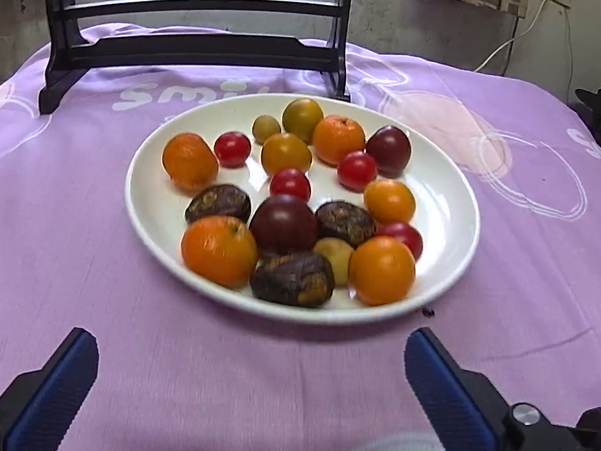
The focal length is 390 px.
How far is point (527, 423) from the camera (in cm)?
6.1
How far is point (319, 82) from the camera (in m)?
0.454
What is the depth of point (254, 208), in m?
0.282
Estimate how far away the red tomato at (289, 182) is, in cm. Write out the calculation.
Physical span ≈ 2.7 cm
Opposite edges: (271, 179), (310, 187)
Span in the image = √((310 - 271)² + (187 - 179)²) = 40 px
Depth = focal length · physical span / span in the image = 390 · 2.7 / 40 = 26.3 cm
